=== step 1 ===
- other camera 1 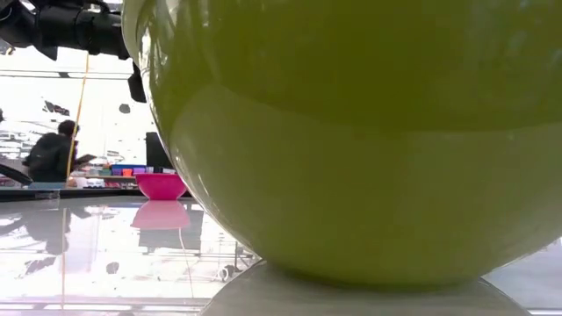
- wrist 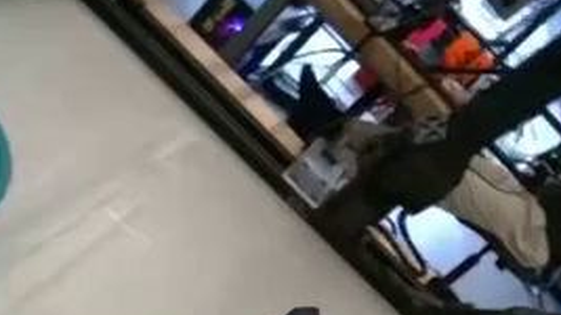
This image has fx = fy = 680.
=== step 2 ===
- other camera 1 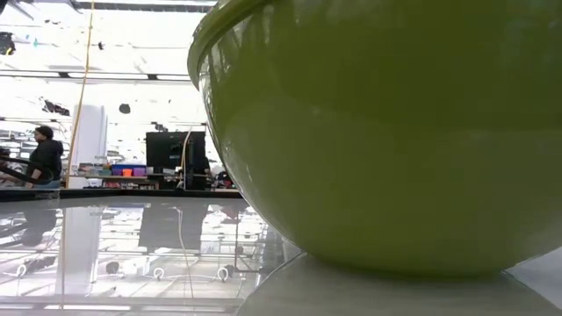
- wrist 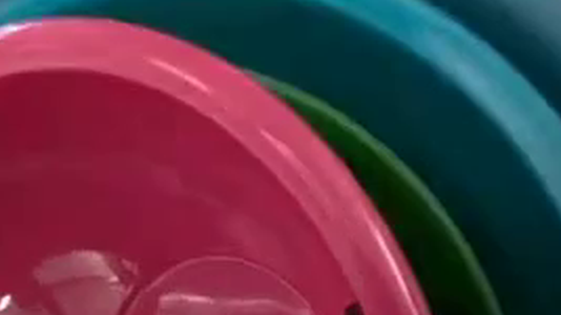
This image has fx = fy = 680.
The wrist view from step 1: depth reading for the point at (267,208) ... 74.1 cm
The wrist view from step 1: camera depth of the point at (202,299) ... 53.2 cm
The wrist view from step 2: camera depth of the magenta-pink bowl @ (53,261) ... 13.5 cm
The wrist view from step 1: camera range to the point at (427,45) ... 234.9 cm
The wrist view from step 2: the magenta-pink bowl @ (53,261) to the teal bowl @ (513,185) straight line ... 8.8 cm
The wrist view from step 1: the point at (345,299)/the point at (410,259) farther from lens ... the point at (410,259)
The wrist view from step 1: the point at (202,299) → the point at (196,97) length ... 31.1 cm
